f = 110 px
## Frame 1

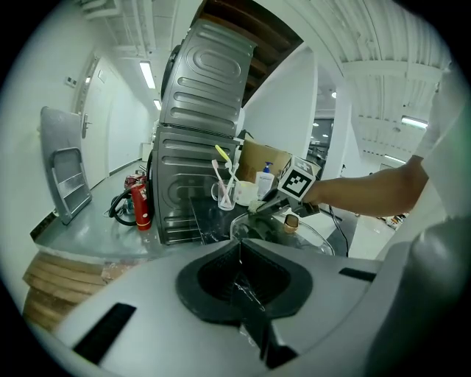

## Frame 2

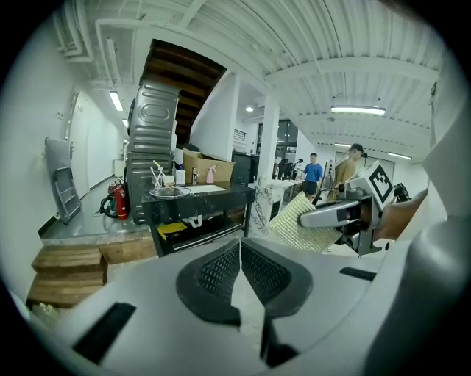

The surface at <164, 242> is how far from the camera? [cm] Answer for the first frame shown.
73.0 centimetres
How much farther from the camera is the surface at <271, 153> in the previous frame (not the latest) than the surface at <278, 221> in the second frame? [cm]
55.2 centimetres
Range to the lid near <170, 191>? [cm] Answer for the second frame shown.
74.5 centimetres
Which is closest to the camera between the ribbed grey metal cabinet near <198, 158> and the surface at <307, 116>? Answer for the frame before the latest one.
the ribbed grey metal cabinet near <198, 158>
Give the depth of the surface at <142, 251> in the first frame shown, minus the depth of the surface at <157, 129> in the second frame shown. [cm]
-38.4 centimetres
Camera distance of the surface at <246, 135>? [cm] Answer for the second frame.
526.5 centimetres
